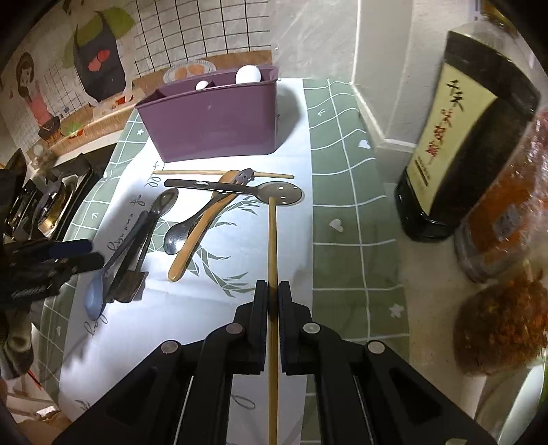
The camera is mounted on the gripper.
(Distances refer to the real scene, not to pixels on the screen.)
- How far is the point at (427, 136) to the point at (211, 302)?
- 25.0 centimetres
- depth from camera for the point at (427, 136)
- 14.0 centimetres
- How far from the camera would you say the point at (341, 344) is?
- 6.4 centimetres
